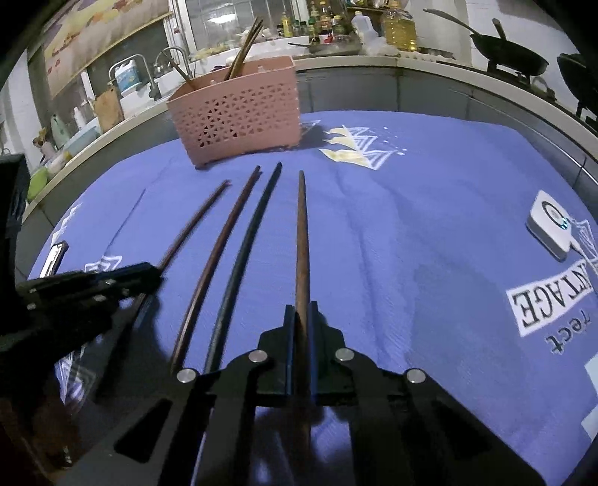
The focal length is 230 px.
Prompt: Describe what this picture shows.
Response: A dark gripper reaches over a kitchen table with a blue cover, where chopsticks lie in front of a pink basket, with a counter and pans behind.

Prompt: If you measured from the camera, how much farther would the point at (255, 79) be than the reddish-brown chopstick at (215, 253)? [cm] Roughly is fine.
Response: 3

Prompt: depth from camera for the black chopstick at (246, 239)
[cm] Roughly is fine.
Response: 17

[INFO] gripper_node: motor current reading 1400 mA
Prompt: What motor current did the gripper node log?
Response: The logged motor current was 1400 mA.

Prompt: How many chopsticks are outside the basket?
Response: Four chopsticks

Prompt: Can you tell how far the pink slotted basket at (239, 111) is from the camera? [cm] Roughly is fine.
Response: 23

